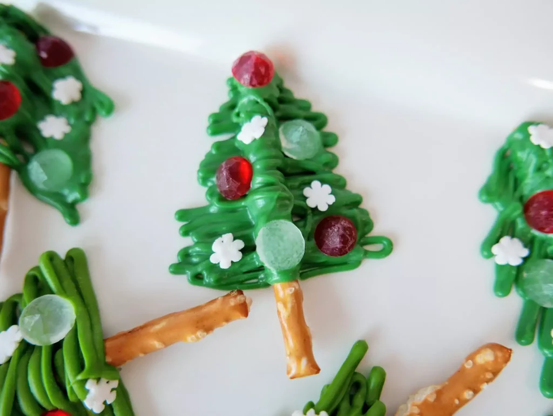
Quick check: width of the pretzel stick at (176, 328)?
About 0.7 centimeters.
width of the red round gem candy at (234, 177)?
Close to 1.1 centimeters.
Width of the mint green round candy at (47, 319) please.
Just about 1.4 centimeters.
